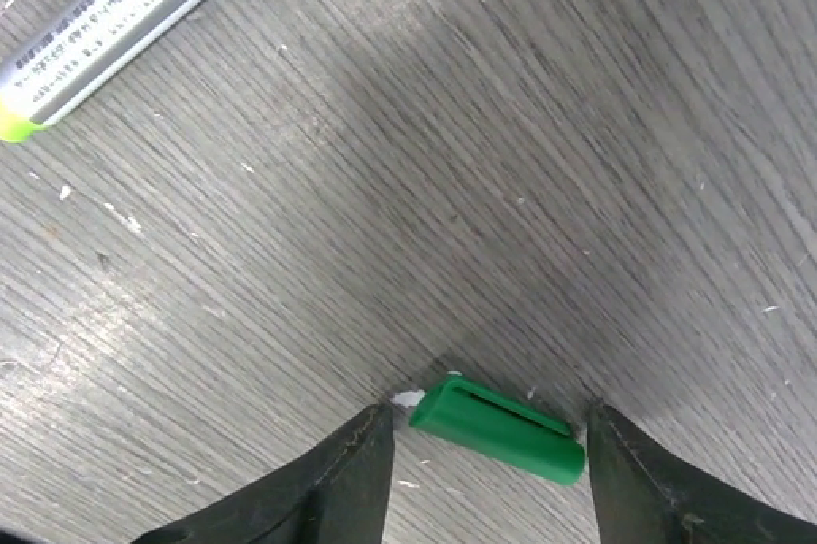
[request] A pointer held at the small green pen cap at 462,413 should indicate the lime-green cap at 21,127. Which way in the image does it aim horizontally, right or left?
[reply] left
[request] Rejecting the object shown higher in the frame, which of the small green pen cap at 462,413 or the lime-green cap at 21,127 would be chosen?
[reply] the small green pen cap
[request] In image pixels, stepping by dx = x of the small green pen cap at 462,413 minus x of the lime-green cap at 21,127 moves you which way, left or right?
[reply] right
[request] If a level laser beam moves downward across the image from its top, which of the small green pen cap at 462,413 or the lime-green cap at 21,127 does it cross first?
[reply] the lime-green cap
